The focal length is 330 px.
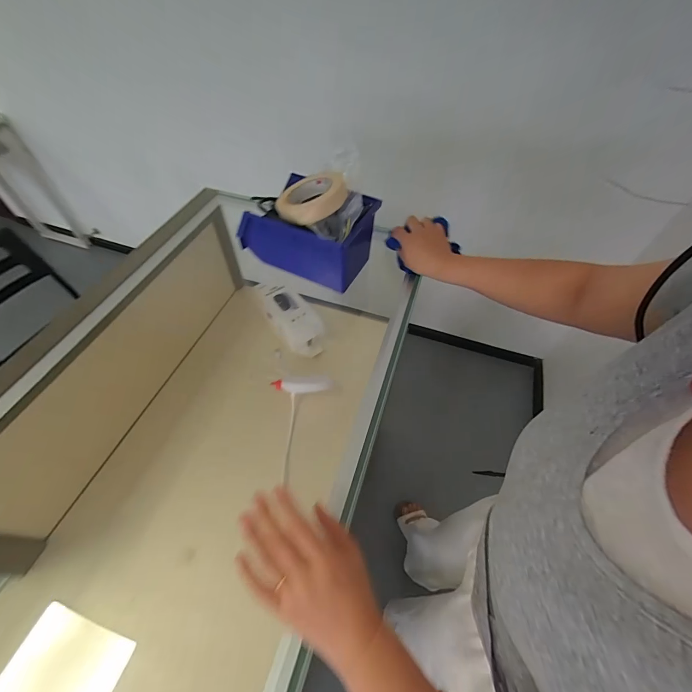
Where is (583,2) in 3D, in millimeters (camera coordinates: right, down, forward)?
(350, -506, 485)

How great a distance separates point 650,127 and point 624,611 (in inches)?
41.74

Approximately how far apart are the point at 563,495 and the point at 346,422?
0.71 m

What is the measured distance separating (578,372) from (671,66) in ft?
3.95

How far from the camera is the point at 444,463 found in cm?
139.9

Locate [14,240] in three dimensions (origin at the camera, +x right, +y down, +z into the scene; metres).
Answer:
(-1.029, -0.328, 1.020)

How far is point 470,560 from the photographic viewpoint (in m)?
0.45

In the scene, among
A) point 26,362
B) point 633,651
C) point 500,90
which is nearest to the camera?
point 633,651

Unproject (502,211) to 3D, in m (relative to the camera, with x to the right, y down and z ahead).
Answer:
(0.453, -0.390, 0.952)

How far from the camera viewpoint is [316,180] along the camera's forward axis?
0.55 meters

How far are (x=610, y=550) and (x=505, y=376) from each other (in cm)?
149.3

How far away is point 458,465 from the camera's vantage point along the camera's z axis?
55.00 inches

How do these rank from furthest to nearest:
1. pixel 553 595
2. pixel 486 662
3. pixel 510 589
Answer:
pixel 486 662, pixel 510 589, pixel 553 595

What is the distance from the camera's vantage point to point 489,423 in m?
1.46

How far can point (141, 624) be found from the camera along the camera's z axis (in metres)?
0.57

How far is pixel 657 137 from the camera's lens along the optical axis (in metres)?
0.79

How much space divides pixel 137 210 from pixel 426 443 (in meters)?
2.10

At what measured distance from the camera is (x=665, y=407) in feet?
0.67

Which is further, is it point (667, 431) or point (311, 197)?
point (311, 197)

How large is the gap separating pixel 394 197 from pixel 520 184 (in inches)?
12.95

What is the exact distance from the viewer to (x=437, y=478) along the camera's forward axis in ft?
4.49

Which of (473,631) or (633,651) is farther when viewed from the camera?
(473,631)

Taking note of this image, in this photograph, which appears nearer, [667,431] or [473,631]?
[667,431]
